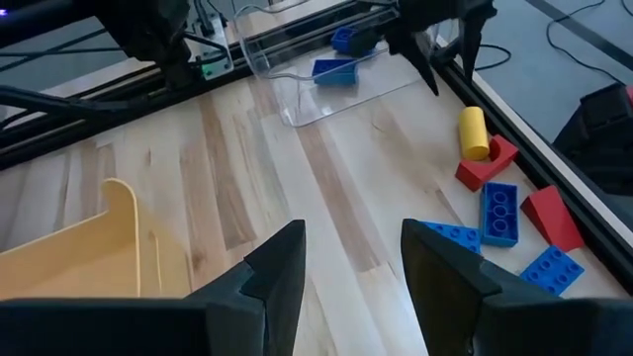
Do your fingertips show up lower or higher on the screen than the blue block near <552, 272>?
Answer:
higher
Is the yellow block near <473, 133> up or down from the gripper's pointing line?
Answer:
down
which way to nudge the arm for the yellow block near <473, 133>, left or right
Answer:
right
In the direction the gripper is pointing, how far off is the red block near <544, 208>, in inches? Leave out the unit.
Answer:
7.7
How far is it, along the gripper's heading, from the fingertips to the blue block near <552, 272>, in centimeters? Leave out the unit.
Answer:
14.7
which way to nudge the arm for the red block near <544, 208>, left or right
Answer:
right
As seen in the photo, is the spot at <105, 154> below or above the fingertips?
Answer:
above
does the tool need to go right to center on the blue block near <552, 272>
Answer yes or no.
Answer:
yes
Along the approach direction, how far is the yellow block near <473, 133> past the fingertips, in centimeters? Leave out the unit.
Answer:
27.3
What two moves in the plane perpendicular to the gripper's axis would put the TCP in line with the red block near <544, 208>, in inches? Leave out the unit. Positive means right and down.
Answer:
(8.5, 3.4)
